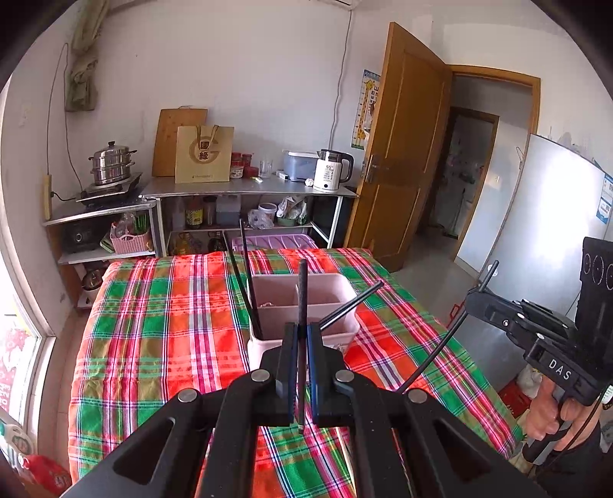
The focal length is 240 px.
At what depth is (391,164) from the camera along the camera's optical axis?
136.2 centimetres

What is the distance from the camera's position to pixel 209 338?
0.377 meters

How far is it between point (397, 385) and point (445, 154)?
356.4 centimetres

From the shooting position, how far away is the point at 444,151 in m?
2.658

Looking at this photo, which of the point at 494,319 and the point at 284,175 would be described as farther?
the point at 284,175

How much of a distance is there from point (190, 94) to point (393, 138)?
1.301 metres

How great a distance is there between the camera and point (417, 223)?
1.902 metres

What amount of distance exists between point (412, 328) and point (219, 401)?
501mm

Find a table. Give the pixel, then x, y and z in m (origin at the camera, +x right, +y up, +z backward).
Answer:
[161, 307], at (-0.288, -0.079, -0.411)

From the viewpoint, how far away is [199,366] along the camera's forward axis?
0.326 m

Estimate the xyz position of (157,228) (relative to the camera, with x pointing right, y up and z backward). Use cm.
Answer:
(-73.7, 20.2, -101.4)

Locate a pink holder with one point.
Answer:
(279, 320)

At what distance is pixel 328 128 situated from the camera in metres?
1.495

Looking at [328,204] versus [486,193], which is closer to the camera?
[328,204]

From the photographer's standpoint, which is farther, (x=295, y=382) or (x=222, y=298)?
(x=222, y=298)

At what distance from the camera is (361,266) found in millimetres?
680

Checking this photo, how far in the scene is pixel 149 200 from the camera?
923 millimetres

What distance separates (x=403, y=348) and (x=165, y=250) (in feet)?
3.911

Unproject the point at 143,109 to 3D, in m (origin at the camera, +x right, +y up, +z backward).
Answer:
(-0.984, 0.975, -0.946)
